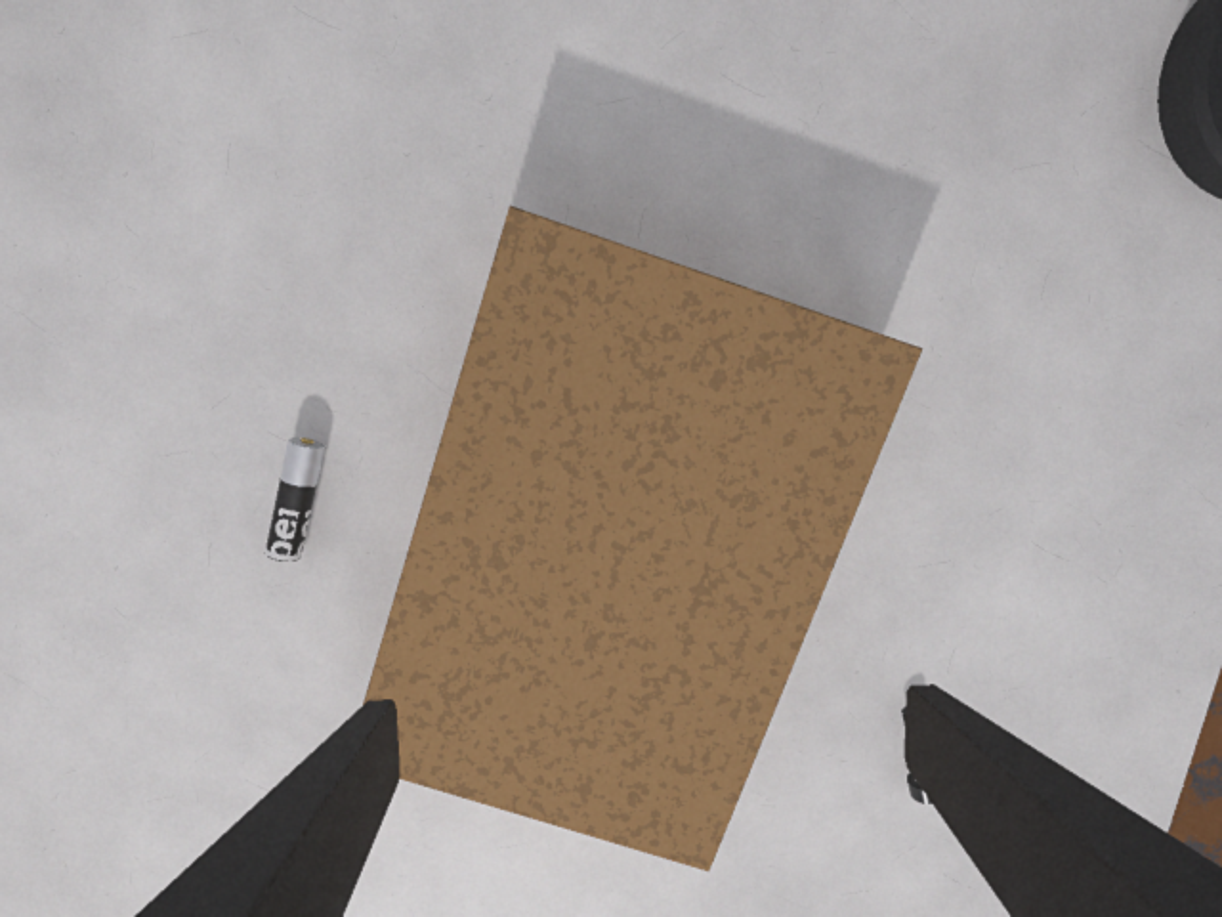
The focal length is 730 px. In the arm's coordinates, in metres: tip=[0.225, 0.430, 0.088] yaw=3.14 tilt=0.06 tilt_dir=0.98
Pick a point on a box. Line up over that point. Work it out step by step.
Box: at (627, 537)
Where the gripper would land: (635, 535)
Offset right in the picture ~ -0.003 m
Offset up in the picture ~ 0.000 m
Picture right, in the arm's axes = (cos(yaw), sin(yaw)) = (cos(3.14), sin(3.14)) = (-1.000, 0.002)
Picture up, in the arm's axes = (-sin(yaw), cos(yaw)) = (-0.002, -1.000)
Move = offset right * picture right + offset up * picture up = -0.003 * (-1.000, 0.002) + 0.000 * (-0.002, -1.000) = (0.003, 0.000) m
Target = tip + move = (0.225, 0.430) + (0.003, 0.000) = (0.228, 0.430) m
Distance to move = sqrt(0.003**2 + 0.000**2) = 0.003 m
Lined up to begin with (within 0.02 m)? 0.003 < 0.02, so yes
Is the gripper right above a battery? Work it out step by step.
Battery: at (294, 499)
Where the gripper would land: (635, 535)
Offset right in the picture ~ -0.137 m
Offset up in the picture ~ 0.009 m
Picture right, in the arm's axes = (cos(yaw), sin(yaw)) = (cos(3.14), sin(3.14)) = (-1.000, 0.002)
Picture up, in the arm's axes = (-sin(yaw), cos(yaw)) = (-0.002, -1.000)
Move = offset right * picture right + offset up * picture up = -0.137 * (-1.000, 0.002) + 0.009 * (-0.002, -1.000) = (0.137, -0.009) m
Target = tip + move = (0.225, 0.430) + (0.137, -0.009) = (0.362, 0.421) m
Distance to move = sqrt(0.137**2 + (-0.009)**2) = 0.137 m
Lined up (within 0.02 m)? 0.137 >= 0.02, so no
